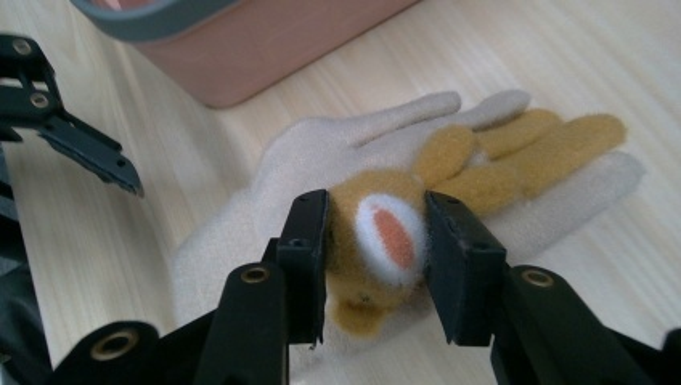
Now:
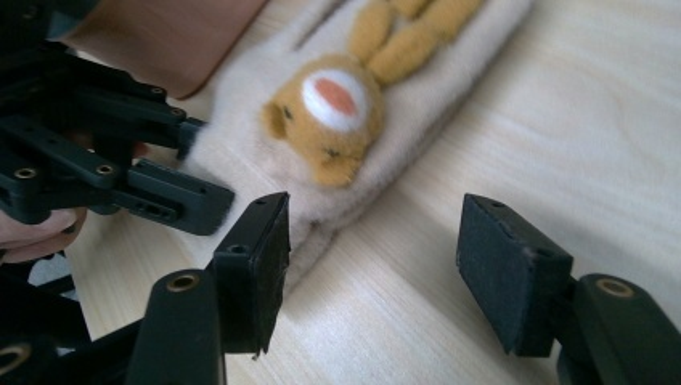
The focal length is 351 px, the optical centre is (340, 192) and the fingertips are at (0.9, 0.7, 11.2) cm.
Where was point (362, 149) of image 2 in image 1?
[401, 303]
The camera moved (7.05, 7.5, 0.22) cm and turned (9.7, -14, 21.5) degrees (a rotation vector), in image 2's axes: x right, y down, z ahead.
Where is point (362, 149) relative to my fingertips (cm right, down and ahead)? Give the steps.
Match in image 1: (401, 303)
Lens distortion: small
With the camera's turn undone = (401, 303) rotated by (-9.7, 14, -21.5) degrees = (558, 332)
Parallax in x = 558 − 362 = 196 px
Pixels from centre = 558 − 340 = 218 px
Depth = (focal length × move right − pixels from centre × move ahead) / parallax = (351 × 7.05 − 218 × 0.22) / 196 = (2474.55 − 47.96) / 196 = 2426.59 / 196 = 12.4 cm
Right of the camera = (x − centre x) × depth / focal length = (362 − 340) × 12.4 / 351 = 0.8 cm
Down from the camera = (y − centre y) × depth / focal length = (149 − 192) × 12.4 / 351 = -1.5 cm
Offset = (right, down, depth) − fingertips = (0.8, -1.5, 12.4) − (0.9, 0.7, 11.2) = (-0.1, -2.2, 1.2) cm
Between the fingers? no
